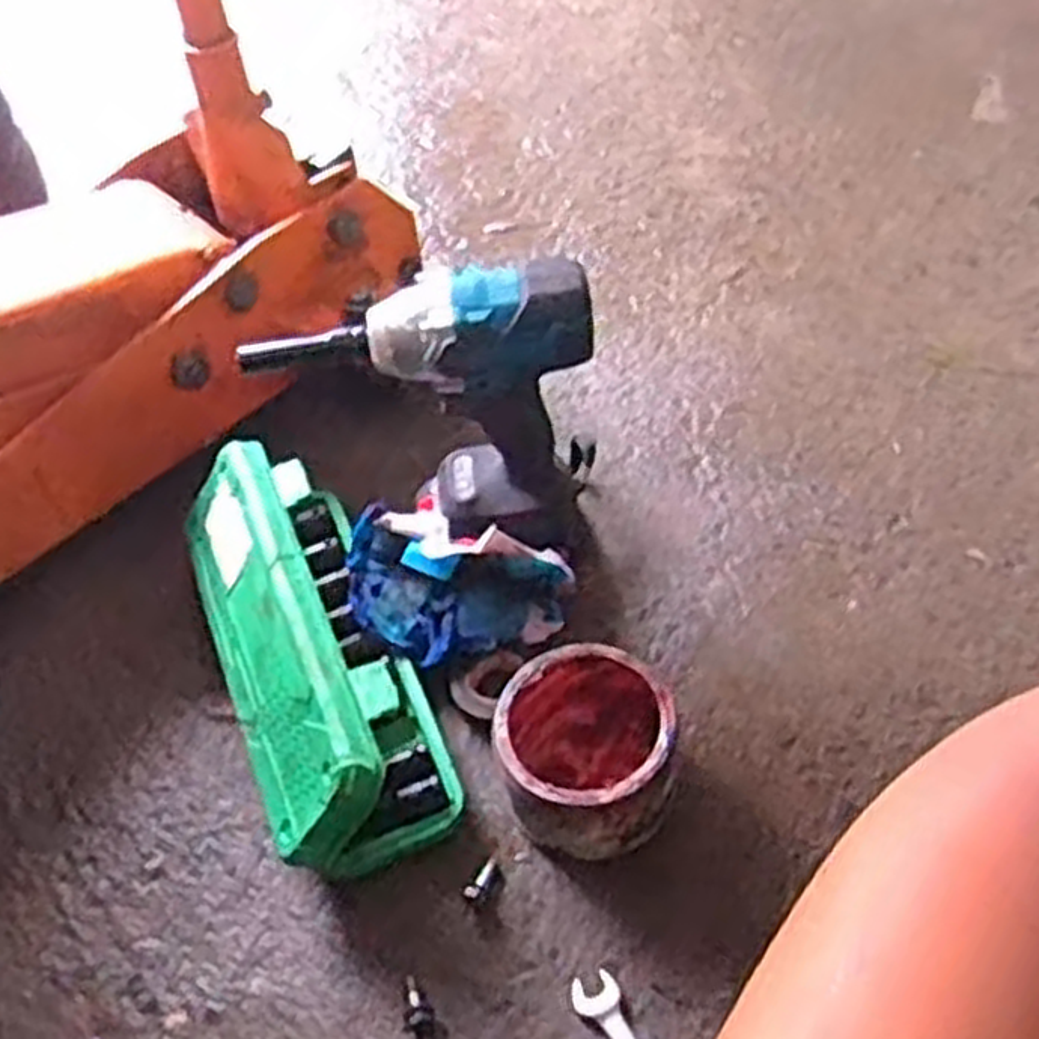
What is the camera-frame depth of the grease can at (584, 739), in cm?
67.0
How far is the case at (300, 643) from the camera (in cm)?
71.4
